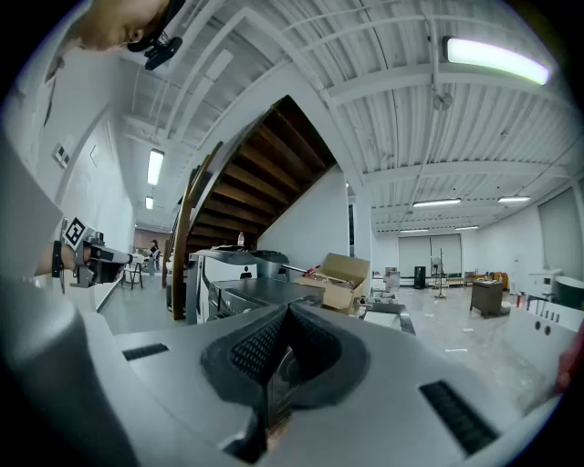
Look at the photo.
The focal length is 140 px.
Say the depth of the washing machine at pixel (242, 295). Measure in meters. Approx. 0.62 metres.
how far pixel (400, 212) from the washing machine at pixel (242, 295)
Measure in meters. Approx. 4.17 metres.
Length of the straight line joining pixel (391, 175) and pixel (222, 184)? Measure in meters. Approx. 2.58 metres.
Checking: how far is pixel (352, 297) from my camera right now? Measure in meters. Approx. 0.93 metres.
